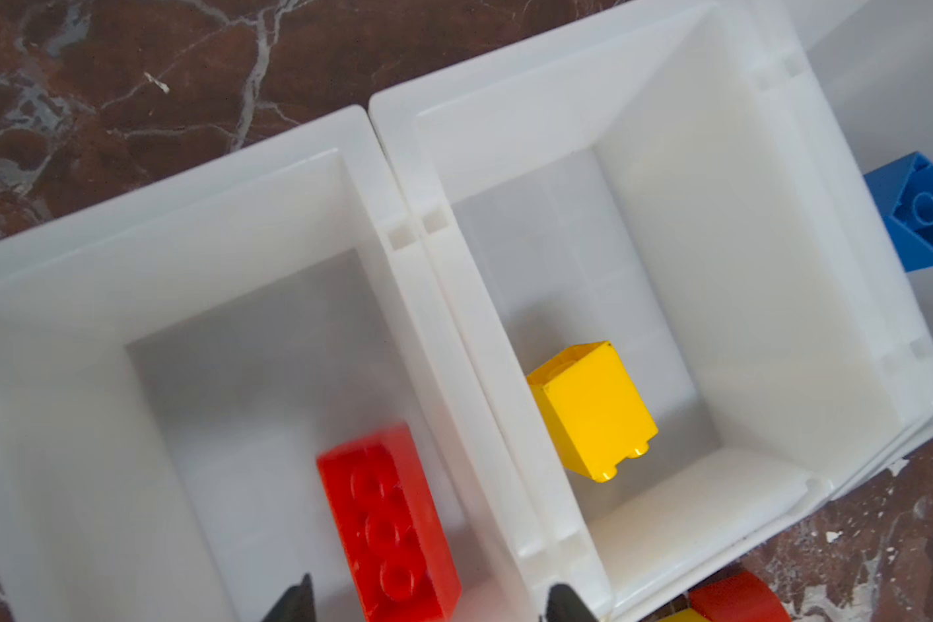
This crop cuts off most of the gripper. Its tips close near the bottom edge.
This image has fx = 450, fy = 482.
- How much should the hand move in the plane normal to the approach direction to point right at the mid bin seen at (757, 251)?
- The gripper should go 11.4 cm to the right and 4.9 cm up.
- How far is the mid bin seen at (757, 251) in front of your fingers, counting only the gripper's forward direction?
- 8.9 cm ahead.
